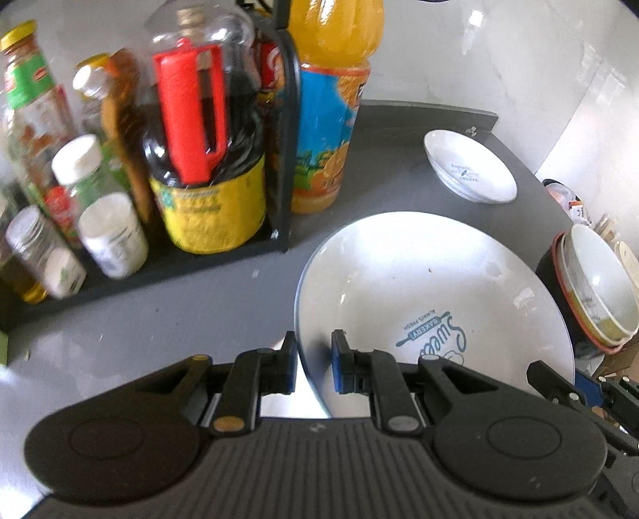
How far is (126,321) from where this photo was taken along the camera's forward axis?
23.2 centimetres

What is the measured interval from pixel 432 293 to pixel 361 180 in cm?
22.6

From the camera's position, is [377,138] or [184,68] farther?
[377,138]

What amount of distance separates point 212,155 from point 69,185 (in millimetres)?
114

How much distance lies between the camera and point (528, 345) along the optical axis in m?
0.166

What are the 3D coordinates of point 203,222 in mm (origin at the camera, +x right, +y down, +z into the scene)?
(-91, -33, 223)

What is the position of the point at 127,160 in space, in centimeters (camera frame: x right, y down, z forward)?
(-15.6, -8.5, 19.6)

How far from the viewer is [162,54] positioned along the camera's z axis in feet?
0.395

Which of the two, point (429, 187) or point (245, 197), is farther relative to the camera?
point (429, 187)

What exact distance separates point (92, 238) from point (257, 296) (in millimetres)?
160

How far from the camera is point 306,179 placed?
282mm

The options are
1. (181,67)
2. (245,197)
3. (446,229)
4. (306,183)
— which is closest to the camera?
(181,67)

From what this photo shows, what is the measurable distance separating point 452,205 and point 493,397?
0.377 m

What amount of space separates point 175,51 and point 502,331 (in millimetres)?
276

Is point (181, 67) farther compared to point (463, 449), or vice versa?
point (181, 67)

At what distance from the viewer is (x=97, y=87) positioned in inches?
5.25

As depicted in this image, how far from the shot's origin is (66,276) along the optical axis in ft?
0.665

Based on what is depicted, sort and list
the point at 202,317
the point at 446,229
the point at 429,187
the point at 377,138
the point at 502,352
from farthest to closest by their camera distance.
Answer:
the point at 377,138 > the point at 429,187 > the point at 202,317 > the point at 446,229 > the point at 502,352

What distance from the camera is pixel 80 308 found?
0.227 metres

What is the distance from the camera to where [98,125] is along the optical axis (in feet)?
0.538

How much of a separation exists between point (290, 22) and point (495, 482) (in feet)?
0.840

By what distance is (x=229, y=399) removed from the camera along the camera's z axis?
67mm

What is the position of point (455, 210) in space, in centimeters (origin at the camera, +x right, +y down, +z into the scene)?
(19.4, -7.6, 38.2)
